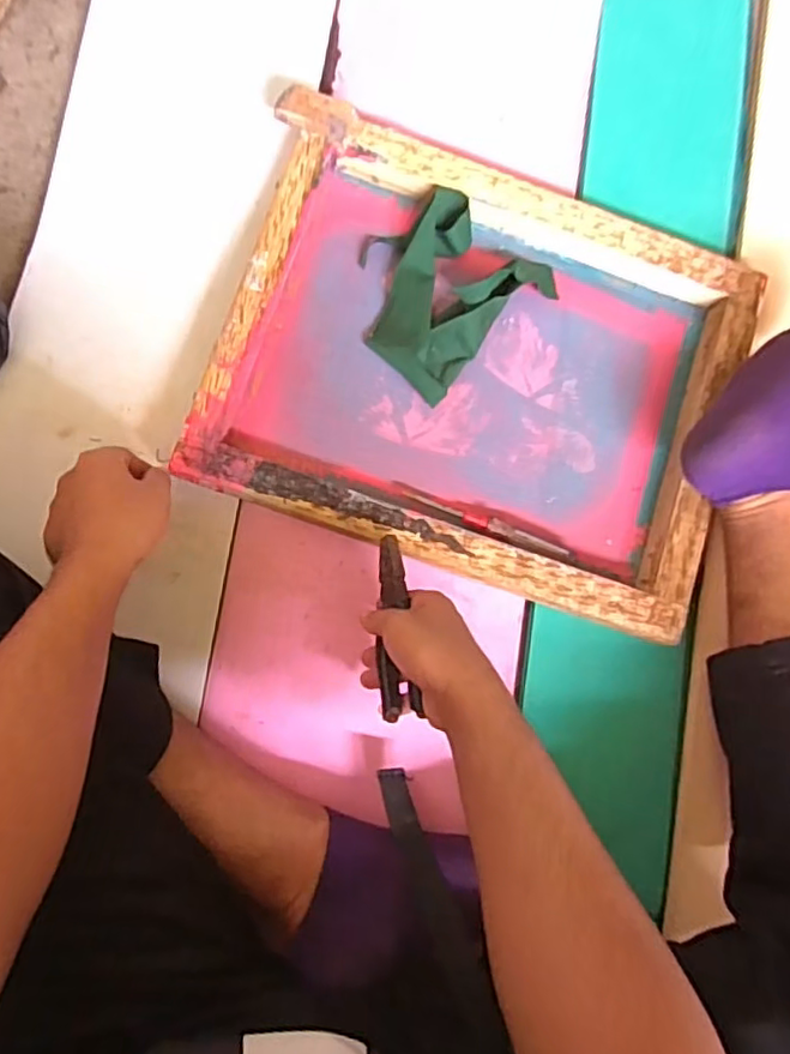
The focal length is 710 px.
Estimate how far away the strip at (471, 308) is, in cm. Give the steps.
Edges: (546, 264), (419, 397)
Actual size ≈ 17.2 cm
Apparent size = √((546 - 419)² + (397 - 264)²) = 184 px
Depth = focal length · actual size / apparent size = 710 · 17.2 / 184 = 66.4 cm
